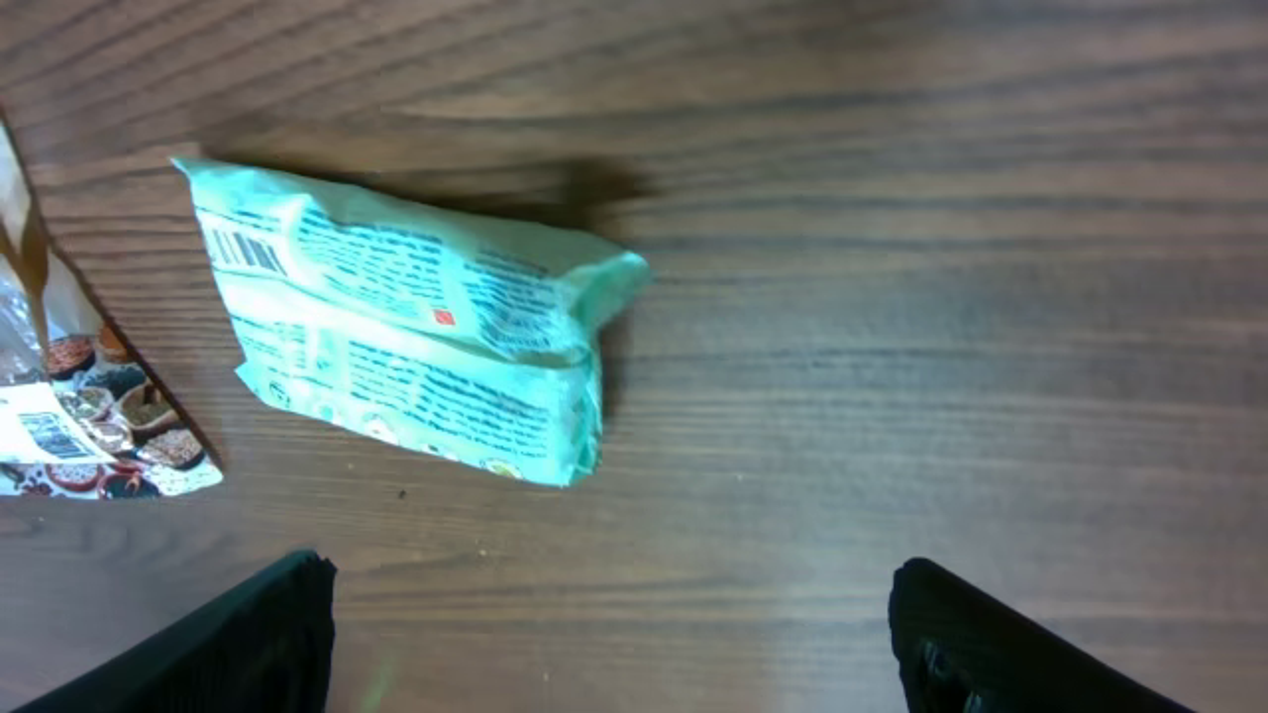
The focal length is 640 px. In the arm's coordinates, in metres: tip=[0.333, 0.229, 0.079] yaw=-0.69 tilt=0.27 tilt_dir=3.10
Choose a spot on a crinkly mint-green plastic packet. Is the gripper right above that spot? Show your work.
Crinkly mint-green plastic packet: pixel (421, 313)
Going straight down, the gripper lands at: (704, 307)
Gap right in the picture: about -0.067 m
Gap up in the picture: about 0.002 m
Picture right, in the arm's axes = (cos(yaw), sin(yaw)) = (cos(-0.69), sin(-0.69)) = (0.771, -0.637)
Picture up, in the arm's axes = (-sin(yaw), cos(yaw)) = (0.637, 0.771)
Move = gap right * picture right + gap up * picture up = -0.067 * (0.771, -0.637) + 0.002 * (0.637, 0.771) = (-0.050, 0.044) m
Goal = tip + move = (0.333, 0.229) + (-0.050, 0.044) = (0.283, 0.273) m
Length of the move = sqrt((-0.050)^2 + 0.044^2) = 0.067 m
Lined up (within 0.02 m)? 0.067 >= 0.02, so no
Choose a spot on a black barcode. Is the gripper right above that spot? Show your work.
Black barcode: pixel (234, 248)
Going straight down, the gripper lands at: (704, 307)
Gap right in the picture: about -0.120 m
Gap up in the picture: about 0.012 m
Picture right, in the arm's axes = (cos(yaw), sin(yaw)) = (cos(-0.69), sin(-0.69)) = (0.771, -0.637)
Picture up, in the arm's axes = (-sin(yaw), cos(yaw)) = (0.637, 0.771)
Move = gap right * picture right + gap up * picture up = -0.120 * (0.771, -0.637) + 0.012 * (0.637, 0.771) = (-0.085, 0.086) m
Goal = tip + move = (0.333, 0.229) + (-0.085, 0.086) = (0.248, 0.315) m
Length of the move = sqrt((-0.085)^2 + 0.086^2) = 0.121 m
Lined up (within 0.02 m)? 0.121 >= 0.02, so no
